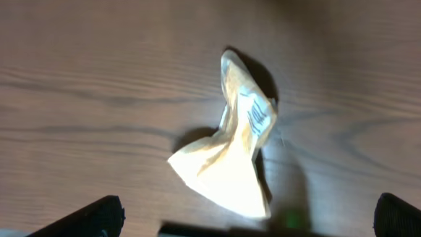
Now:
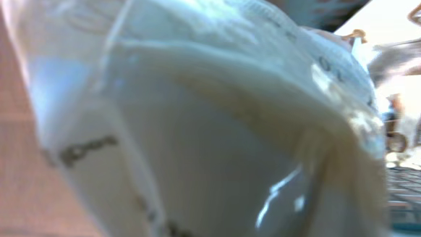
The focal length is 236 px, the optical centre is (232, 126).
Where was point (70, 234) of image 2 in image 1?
[104, 94]
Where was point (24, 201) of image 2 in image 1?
[43, 50]
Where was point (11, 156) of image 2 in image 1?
out of view
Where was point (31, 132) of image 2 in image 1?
out of view
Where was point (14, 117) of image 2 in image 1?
out of view
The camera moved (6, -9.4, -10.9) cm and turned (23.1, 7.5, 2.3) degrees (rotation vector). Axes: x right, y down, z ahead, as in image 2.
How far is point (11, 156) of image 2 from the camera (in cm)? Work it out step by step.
Same point in image 1: out of view, so can't triangulate
Estimated depth ~ 39.8 cm
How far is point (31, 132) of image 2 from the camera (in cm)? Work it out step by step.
Same point in image 1: out of view, so can't triangulate
Estimated depth ~ 40.3 cm
